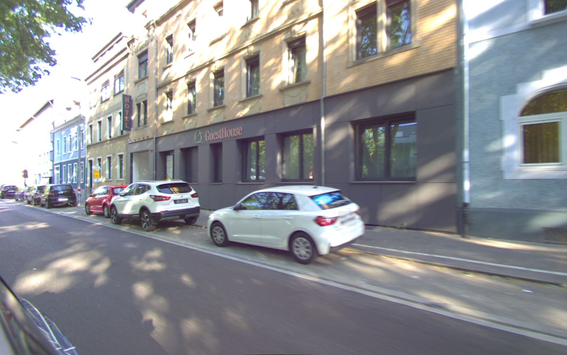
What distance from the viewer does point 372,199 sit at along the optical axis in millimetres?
9102

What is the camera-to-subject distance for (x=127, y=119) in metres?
21.1

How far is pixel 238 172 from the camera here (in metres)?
13.8

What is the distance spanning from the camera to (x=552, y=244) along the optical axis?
6.33 metres

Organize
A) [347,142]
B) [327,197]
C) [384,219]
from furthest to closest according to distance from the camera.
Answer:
[347,142] > [384,219] > [327,197]

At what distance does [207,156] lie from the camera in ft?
49.6

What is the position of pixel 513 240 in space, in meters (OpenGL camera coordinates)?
(5.47, -1.44, -6.87)

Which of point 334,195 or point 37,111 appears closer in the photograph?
point 334,195

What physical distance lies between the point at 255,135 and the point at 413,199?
6990 millimetres

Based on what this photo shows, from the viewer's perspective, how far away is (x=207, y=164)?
15.1 m

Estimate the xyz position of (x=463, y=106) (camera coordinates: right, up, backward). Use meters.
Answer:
(4.78, 1.78, -7.66)

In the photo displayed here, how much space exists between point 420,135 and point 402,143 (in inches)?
47.8

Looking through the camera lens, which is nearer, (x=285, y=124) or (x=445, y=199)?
(x=445, y=199)

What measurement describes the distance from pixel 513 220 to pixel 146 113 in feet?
68.0

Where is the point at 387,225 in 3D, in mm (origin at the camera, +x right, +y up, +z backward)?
(3238, -1423, -8780)

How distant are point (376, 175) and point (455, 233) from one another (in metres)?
2.99

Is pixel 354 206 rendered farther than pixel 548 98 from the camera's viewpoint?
No

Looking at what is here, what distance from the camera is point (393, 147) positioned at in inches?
376

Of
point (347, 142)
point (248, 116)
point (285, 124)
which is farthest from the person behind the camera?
point (248, 116)

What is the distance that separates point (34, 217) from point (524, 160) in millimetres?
18746

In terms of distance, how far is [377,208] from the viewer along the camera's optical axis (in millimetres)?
9645

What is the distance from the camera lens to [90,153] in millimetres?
28074

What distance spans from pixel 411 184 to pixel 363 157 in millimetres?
2268
